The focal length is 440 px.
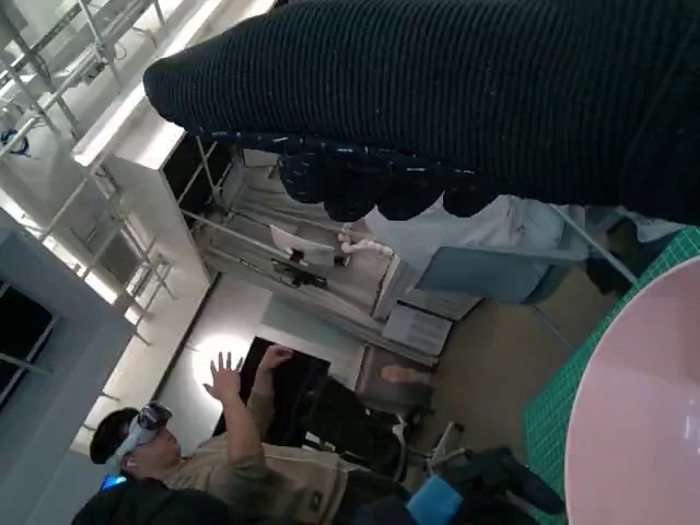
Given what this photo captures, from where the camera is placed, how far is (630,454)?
0.279 metres

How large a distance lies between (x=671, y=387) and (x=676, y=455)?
0.135 ft

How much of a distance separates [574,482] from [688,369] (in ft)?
0.339

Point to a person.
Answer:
(218,459)

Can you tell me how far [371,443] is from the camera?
8.799ft

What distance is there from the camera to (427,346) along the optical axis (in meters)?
4.298

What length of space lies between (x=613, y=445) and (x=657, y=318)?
0.086m

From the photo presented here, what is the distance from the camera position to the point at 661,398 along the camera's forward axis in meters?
0.286

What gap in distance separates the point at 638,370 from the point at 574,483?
86mm

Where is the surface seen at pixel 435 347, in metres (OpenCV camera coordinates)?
(0.847, 0.839, 4.278)

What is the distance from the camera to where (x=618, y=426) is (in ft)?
0.936

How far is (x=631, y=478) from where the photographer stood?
0.272 meters

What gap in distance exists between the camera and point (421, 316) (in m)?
4.329

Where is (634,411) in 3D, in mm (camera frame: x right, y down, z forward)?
(188, 99, 287)

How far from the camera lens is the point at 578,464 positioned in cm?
27.6
